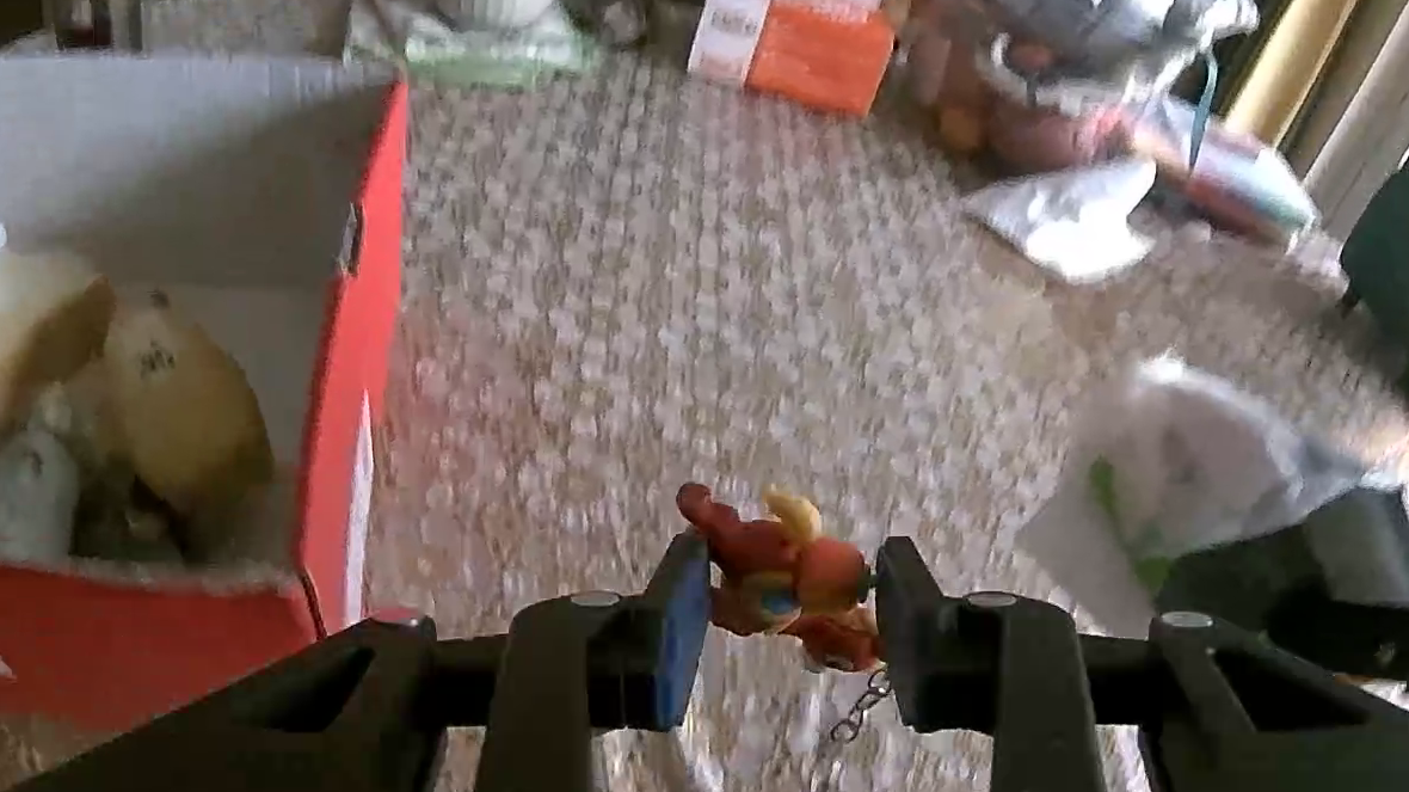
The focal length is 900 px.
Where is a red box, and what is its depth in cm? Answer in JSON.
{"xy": [239, 185], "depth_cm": 29.9}
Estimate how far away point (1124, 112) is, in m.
0.604
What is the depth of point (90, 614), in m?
0.138
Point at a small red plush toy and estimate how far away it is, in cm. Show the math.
Position in the image: (789, 579)
Opposite edges: (758, 633), (807, 501)
Size in the image = √((807 - 758)² + (633 - 501)²) = 141 px
Actual size ≈ 2.5 cm
Depth = focal length × actual size / size in the image = 900 × 2.5 / 141 = 16.0 cm
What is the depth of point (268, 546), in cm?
25.3
